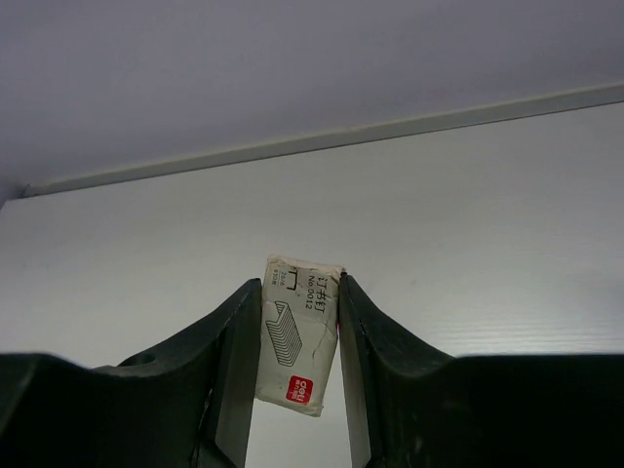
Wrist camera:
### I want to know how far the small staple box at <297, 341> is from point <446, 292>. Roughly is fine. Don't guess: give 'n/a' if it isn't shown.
24 centimeters

